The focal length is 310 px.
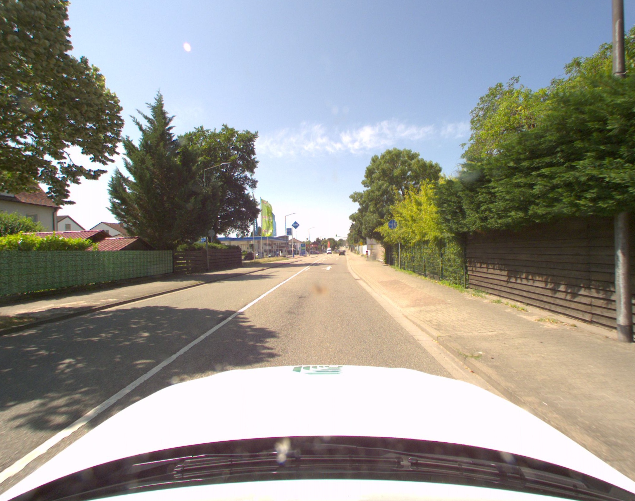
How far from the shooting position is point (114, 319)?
25.3 feet

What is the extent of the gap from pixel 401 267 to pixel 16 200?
1929 centimetres

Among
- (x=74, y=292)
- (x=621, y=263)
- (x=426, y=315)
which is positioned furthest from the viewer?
(x=74, y=292)

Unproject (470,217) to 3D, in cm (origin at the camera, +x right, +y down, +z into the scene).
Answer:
(390, -84, 792)

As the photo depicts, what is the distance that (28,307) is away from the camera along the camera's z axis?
9.82 metres

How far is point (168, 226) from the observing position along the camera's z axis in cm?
1795

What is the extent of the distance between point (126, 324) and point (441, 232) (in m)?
10.7

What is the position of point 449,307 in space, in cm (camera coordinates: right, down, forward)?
(324, 138, 761)

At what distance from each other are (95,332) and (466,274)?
10.5m

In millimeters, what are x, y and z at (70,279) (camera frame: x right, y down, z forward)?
(-9872, 1124, 12158)

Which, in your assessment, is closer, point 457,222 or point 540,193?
point 540,193

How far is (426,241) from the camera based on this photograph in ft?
49.4

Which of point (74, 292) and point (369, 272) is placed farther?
point (369, 272)

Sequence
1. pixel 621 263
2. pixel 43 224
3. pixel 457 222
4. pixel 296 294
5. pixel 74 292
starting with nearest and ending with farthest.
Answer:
1. pixel 621 263
2. pixel 457 222
3. pixel 296 294
4. pixel 74 292
5. pixel 43 224

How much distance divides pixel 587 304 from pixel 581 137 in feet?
9.55

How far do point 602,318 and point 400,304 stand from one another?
4.25 meters

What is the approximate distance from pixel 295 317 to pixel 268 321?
2.40 feet

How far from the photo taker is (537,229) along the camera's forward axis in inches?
263

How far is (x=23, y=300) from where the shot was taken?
10223mm

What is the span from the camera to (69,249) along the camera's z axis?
1215 cm

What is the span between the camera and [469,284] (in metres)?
10.3

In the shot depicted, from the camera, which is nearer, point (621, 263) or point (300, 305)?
point (621, 263)

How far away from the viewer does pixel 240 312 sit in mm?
7989
